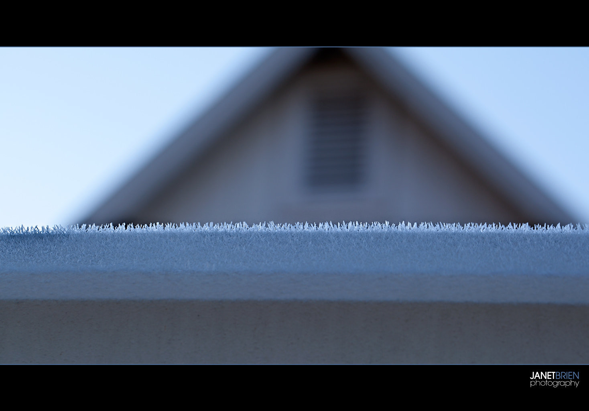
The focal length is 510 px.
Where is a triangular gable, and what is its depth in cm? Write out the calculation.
Position in the image: (279, 76)
Endpoints: (92, 214), (569, 217)
Size in pixels = sqrt((569 - 92)^2 + (217 - 214)^2) = 477 px
Physical size: about 324.1 cm
Depth = focal length * physical size / size in pixels = 510 * 324.1 / 477 = 346.5 cm
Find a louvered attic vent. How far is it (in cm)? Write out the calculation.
Position in the image: (337, 143)
Endpoints: (333, 190), (340, 94)
Size in pixels = sqrt((340 - 333)^2 + (190 - 94)^2) = 96 px
Physical size: about 62.3 cm
Depth = focal length * physical size / size in pixels = 510 * 62.3 / 96 = 331.0 cm
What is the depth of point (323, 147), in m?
3.38
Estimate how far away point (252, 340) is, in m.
1.38
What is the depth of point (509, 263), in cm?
139.1
